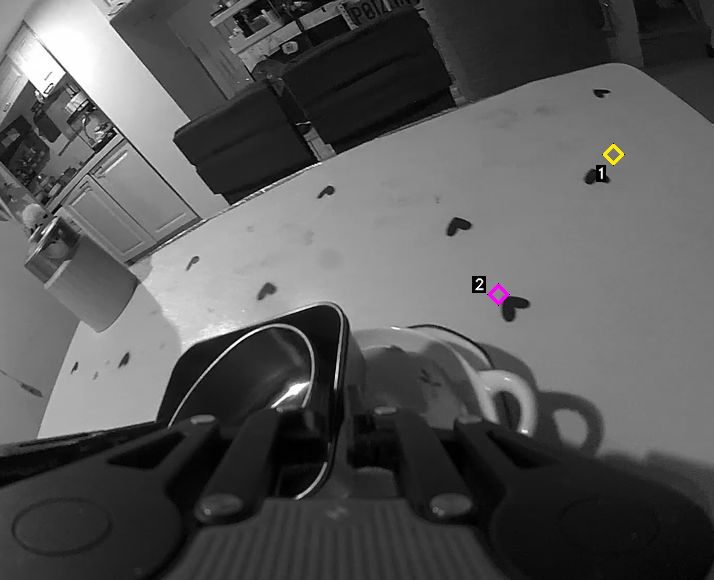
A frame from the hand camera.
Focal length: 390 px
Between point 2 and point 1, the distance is 21.8 cm.
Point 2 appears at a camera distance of 30.4 cm.
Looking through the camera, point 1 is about 32.9 cm away.
